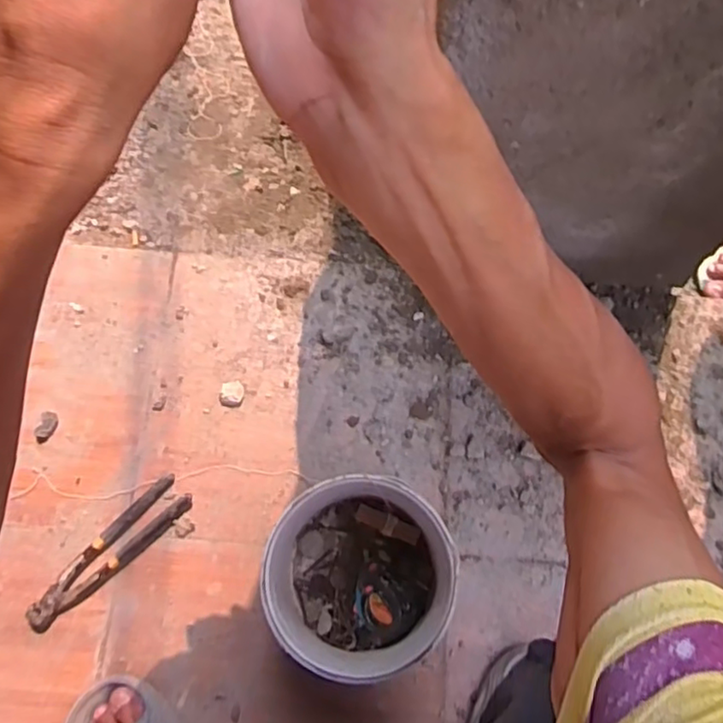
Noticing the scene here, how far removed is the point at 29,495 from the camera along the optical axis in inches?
31.72

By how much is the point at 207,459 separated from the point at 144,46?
26.55 inches

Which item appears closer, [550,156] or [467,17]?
[467,17]

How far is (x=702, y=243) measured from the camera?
80.6 centimetres

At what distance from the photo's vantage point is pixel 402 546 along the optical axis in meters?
0.76

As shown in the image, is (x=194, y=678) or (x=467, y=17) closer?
(x=467, y=17)

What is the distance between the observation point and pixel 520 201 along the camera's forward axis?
26.5 centimetres

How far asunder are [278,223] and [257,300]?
12.4 cm

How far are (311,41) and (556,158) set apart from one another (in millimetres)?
504

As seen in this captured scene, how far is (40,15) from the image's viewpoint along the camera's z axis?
183 millimetres

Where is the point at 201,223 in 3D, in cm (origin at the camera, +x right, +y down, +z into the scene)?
(-23.6, -20.3, 93.0)

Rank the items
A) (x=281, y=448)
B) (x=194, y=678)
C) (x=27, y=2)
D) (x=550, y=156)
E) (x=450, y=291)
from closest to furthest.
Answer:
(x=27, y=2) < (x=450, y=291) < (x=550, y=156) < (x=194, y=678) < (x=281, y=448)

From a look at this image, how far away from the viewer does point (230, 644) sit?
2.438ft

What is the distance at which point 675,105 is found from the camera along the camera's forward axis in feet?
1.89

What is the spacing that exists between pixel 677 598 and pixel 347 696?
544mm

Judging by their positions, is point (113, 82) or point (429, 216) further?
point (429, 216)

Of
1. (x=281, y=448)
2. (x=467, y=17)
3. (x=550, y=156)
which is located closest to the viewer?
(x=467, y=17)

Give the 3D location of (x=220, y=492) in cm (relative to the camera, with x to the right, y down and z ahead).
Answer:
(-18.0, 16.7, 80.6)

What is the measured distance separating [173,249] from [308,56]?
76.2cm

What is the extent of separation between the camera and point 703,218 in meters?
0.74

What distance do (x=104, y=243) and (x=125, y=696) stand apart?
607 mm

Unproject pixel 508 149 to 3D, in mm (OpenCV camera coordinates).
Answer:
(147, -212, 632)

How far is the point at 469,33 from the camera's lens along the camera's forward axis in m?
0.51
